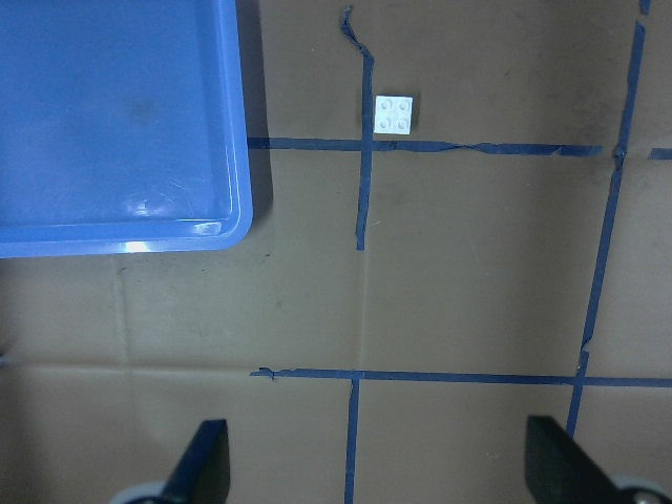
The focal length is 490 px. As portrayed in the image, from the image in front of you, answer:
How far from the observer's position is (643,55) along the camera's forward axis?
0.432m

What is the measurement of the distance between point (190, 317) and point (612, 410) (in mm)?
463

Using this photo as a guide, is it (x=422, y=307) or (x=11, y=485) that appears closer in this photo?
(x=422, y=307)

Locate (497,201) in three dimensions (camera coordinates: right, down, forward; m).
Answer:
(0.152, -0.049, 0.469)

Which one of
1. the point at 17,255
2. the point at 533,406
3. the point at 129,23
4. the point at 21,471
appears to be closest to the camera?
the point at 129,23

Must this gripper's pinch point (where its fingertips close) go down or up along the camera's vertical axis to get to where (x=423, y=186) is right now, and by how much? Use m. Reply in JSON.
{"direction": "up", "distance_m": 0.120}

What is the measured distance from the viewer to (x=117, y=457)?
55.4 centimetres

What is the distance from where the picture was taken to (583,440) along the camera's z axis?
21.19 inches

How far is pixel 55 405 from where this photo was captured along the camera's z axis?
0.538 metres

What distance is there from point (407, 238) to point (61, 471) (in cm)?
47.8

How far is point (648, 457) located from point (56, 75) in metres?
0.726

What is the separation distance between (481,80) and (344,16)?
13.4cm

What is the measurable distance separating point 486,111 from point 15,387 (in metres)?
0.570

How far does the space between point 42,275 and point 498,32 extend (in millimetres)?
498

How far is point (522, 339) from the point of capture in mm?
507

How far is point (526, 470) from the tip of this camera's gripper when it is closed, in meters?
0.047

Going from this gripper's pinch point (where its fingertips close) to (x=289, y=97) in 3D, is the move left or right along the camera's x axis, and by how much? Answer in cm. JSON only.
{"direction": "left", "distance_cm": 5.6}

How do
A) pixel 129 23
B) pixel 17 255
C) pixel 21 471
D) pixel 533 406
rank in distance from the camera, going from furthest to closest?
pixel 21 471, pixel 533 406, pixel 17 255, pixel 129 23

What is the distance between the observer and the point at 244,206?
440mm

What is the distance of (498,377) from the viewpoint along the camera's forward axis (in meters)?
0.519

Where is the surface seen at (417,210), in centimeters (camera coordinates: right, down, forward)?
(7.7, -4.0, 47.2)

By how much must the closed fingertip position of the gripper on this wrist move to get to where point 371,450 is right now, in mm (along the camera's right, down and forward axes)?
(25, 165, 386)

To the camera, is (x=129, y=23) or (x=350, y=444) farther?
(x=350, y=444)

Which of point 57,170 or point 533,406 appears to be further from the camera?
point 533,406

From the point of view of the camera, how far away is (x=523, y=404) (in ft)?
1.729

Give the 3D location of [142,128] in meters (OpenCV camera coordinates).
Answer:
(-0.183, -0.115, 0.455)

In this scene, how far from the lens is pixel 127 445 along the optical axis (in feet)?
1.806
